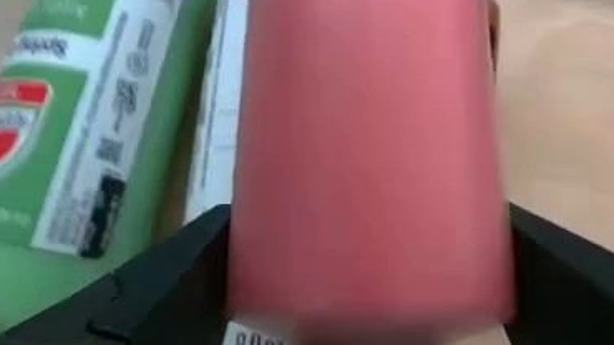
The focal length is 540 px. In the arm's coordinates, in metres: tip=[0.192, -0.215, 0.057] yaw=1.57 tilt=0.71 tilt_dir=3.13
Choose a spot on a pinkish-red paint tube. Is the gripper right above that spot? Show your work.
Pinkish-red paint tube: at (370, 78)
Spot straight below the gripper: (373, 233)
Offset right in the image ≈ -0.003 m
Offset up in the image ≈ 0.018 m
Image right, in the arm's axes = (cos(yaw), sin(yaw)) = (cos(1.57), sin(1.57)) = (0.001, 1.000)
Image up, in the arm's axes = (-sin(yaw), cos(yaw)) = (-1.000, 0.001)
Move = offset right · image right + offset up · image up = -0.003 · (0.001, 1.000) + 0.018 · (-1.000, 0.001) = (-0.018, -0.003) m
New position = tip + move = (0.192, -0.215) + (-0.018, -0.003) = (0.174, -0.218) m
Distance to move = √((-0.018)² + (-0.003)²) = 0.018 m
Lined up (within 0.02 m)? 0.018 < 0.02, so yes
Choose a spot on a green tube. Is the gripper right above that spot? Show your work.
Green tube: at (67, 111)
Spot straight below the gripper: (373, 233)
Offset right in the image ≈ -0.072 m
Offset up in the image ≈ 0.032 m
Image right, in the arm's axes = (cos(yaw), sin(yaw)) = (cos(1.57), sin(1.57)) = (0.001, 1.000)
Image up, in the arm's axes = (-sin(yaw), cos(yaw)) = (-1.000, 0.001)
Move = offset right · image right + offset up · image up = -0.072 · (0.001, 1.000) + 0.032 · (-1.000, 0.001) = (-0.032, -0.072) m
New position = tip + move = (0.192, -0.215) + (-0.032, -0.072) = (0.160, -0.287) m
Distance to move = √((-0.032)² + (-0.072)²) = 0.079 m
Lined up (within 0.02 m)? 0.079 ≥ 0.02, so no
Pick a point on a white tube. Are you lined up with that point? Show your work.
White tube: at (228, 45)
Spot straight below the gripper: (373, 233)
Offset right in the image ≈ -0.035 m
Offset up in the image ≈ 0.052 m
Image right, in the arm's axes = (cos(yaw), sin(yaw)) = (cos(1.57), sin(1.57)) = (0.001, 1.000)
Image up, in the arm's axes = (-sin(yaw), cos(yaw)) = (-1.000, 0.001)
Move = offset right · image right + offset up · image up = -0.035 · (0.001, 1.000) + 0.052 · (-1.000, 0.001) = (-0.052, -0.035) m
New position = tip + move = (0.192, -0.215) + (-0.052, -0.035) = (0.140, -0.250) m
Distance to move = √((-0.052)² + (-0.035)²) = 0.063 m
Lined up (within 0.02 m)? 0.063 ≥ 0.02, so no
